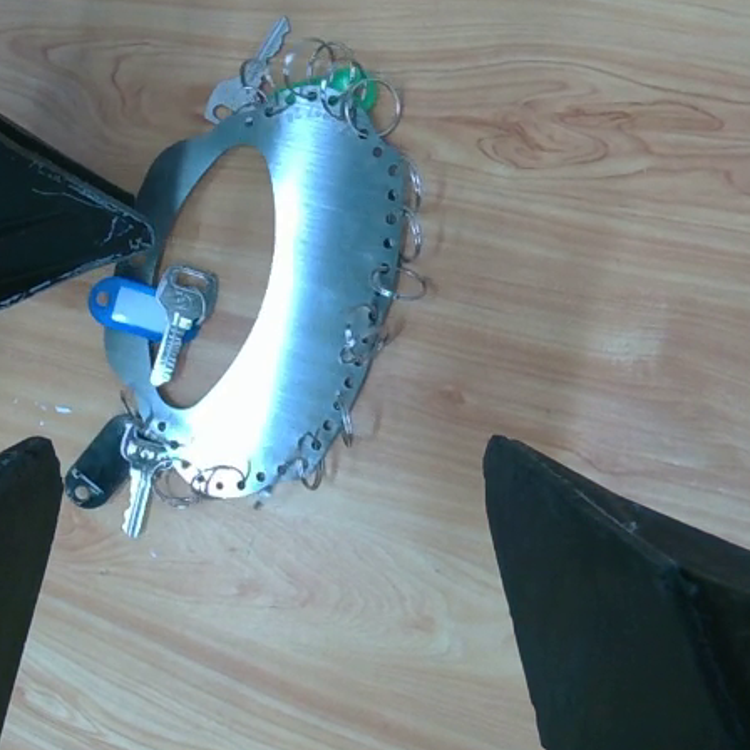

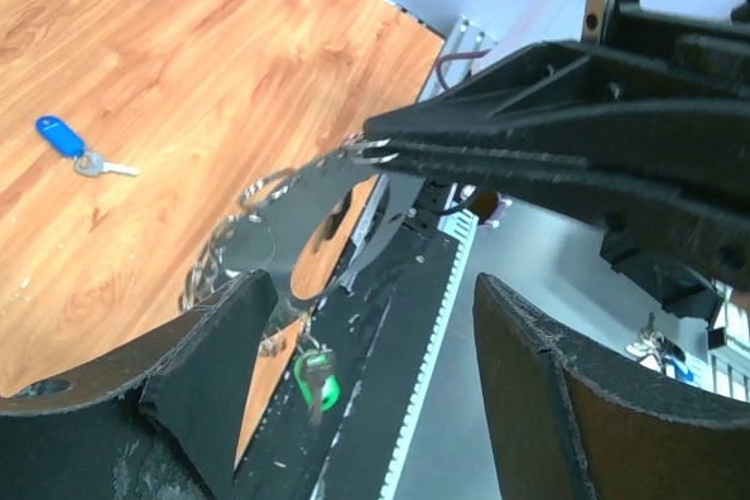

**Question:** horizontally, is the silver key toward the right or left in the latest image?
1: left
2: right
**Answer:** 1

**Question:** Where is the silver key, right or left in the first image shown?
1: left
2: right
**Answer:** 1

